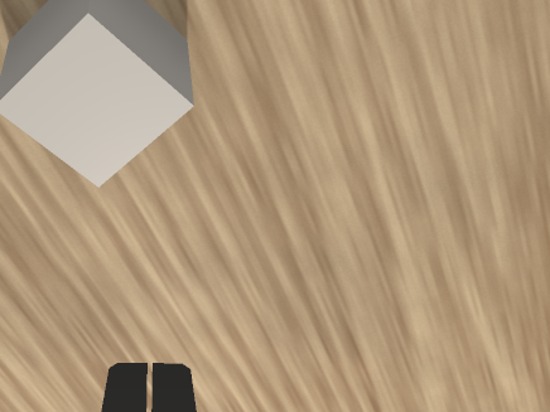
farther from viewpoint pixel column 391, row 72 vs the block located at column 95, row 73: Pixel column 391, row 72
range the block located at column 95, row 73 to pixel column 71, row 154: 3 centimeters
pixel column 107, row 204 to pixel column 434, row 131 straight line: 12 centimeters
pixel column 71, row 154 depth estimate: 25 centimeters
